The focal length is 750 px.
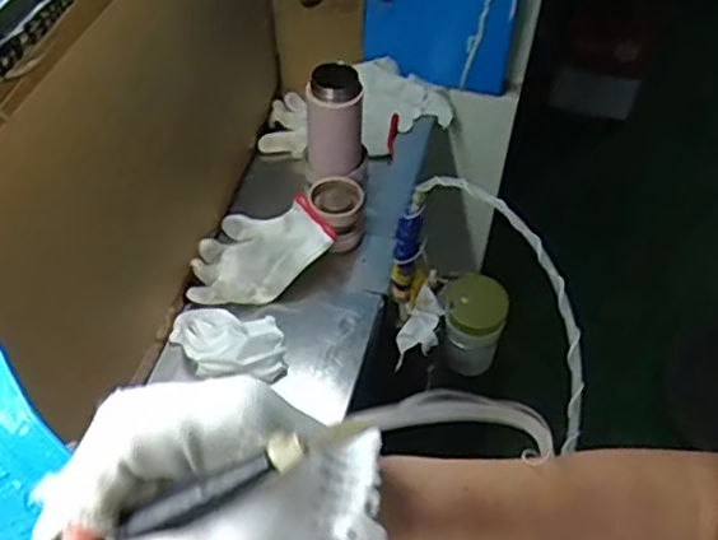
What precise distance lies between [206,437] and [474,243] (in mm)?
1144

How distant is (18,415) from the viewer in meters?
0.34

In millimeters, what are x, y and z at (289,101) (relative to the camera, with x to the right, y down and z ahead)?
(-102, -247, 1098)

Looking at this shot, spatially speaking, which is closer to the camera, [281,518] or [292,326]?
[281,518]

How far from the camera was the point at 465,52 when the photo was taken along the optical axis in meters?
1.07

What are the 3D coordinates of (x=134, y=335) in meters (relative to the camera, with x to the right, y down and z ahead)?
(-0.241, 0.070, 0.805)

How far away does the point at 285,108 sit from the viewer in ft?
3.59

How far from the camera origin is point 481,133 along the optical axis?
117.0 centimetres

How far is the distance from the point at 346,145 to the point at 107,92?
30.9cm

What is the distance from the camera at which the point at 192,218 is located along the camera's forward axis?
33.92 inches

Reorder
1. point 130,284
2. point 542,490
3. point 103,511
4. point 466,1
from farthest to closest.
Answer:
point 466,1 → point 130,284 → point 542,490 → point 103,511

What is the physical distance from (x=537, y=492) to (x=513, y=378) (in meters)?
0.89

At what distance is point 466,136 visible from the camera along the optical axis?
1.18 meters

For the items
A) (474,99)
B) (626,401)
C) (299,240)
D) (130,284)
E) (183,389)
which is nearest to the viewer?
(183,389)

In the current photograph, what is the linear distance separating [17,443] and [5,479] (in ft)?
0.05

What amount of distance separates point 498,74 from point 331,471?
90.8 centimetres

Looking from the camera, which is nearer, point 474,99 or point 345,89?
point 345,89

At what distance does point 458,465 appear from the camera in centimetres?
33.4

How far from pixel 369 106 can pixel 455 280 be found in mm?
341

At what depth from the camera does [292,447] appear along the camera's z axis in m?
0.25

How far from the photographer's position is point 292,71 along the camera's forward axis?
3.534ft

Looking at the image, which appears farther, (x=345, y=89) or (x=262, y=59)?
(x=262, y=59)

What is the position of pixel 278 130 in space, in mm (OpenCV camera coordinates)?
(-116, -200, 1077)
